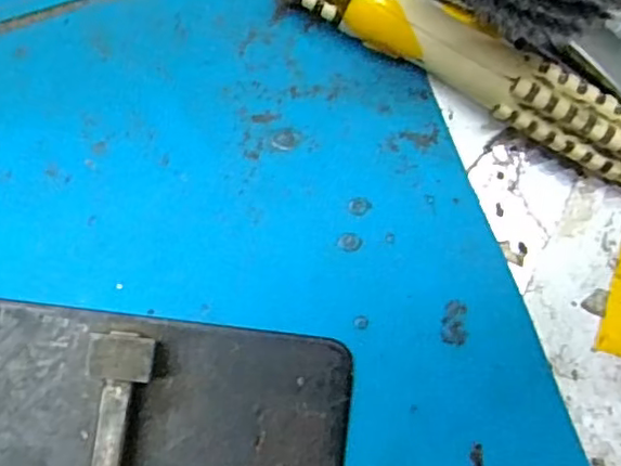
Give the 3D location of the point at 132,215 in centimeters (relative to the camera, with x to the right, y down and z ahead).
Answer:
(-3.2, -0.3, 11.7)

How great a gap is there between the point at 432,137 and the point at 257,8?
1.64 inches

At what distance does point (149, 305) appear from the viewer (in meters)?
0.115

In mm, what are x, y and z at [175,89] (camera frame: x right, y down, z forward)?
(-25, -26, 122)

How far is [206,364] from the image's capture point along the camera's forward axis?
113 millimetres

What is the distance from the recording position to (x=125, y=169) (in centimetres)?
11.8

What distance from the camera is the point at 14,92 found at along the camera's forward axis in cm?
11.7

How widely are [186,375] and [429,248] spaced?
5.1 cm

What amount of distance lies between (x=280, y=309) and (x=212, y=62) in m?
0.048

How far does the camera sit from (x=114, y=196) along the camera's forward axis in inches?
4.61

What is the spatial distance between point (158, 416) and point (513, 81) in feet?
0.284

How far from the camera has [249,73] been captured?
0.125 metres

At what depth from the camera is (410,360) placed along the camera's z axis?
11.9cm

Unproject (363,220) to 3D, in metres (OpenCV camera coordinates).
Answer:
(0.010, -0.002, 0.123)

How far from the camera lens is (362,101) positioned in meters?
0.126

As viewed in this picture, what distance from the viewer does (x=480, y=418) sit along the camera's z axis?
0.391 ft

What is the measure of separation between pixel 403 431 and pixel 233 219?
5.0 cm

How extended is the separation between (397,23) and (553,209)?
0.048m
